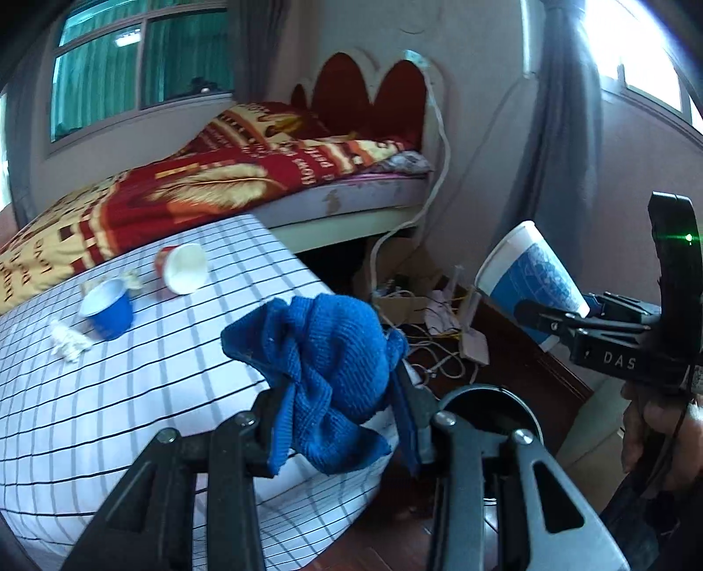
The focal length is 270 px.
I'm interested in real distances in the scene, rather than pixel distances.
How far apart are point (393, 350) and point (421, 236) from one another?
3.477ft

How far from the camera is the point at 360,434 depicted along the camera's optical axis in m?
0.100

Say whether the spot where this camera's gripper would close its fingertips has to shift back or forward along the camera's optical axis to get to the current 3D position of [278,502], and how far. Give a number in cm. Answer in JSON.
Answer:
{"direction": "forward", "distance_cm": 6.1}

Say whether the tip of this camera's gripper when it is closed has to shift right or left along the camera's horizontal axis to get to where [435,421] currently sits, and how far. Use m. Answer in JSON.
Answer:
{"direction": "right", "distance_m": 0.029}

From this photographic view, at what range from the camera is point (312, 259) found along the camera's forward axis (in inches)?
45.98

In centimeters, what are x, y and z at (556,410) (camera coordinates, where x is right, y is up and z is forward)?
(69.8, -36.1, 61.4)

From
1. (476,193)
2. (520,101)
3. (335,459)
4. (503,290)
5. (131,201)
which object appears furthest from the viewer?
(476,193)

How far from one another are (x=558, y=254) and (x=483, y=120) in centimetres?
53.2

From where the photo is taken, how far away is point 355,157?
730 mm

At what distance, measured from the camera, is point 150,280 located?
359mm

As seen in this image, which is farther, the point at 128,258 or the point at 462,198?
the point at 462,198

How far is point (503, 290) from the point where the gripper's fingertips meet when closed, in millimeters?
135

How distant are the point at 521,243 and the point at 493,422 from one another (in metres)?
0.477

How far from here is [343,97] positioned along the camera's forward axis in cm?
112.4

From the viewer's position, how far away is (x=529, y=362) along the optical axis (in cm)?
78.3

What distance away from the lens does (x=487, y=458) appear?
0.198ft

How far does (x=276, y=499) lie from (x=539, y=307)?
0.253 metres

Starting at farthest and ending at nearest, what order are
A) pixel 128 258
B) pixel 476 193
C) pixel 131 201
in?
pixel 476 193, pixel 131 201, pixel 128 258

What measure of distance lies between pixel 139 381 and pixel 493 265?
34.3cm

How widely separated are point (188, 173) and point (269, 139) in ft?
2.441

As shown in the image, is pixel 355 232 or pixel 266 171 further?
pixel 355 232

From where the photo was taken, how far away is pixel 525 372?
0.754m

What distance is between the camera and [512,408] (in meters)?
0.424

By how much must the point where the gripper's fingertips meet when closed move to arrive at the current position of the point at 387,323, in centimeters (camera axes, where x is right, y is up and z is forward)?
(14.5, -4.1, 74.2)

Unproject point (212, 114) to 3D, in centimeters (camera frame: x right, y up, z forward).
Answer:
(-94.3, 134.2, 142.8)

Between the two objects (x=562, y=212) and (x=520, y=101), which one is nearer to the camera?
(x=562, y=212)

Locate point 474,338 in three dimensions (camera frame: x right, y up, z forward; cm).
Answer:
(44.7, -13.1, 83.3)
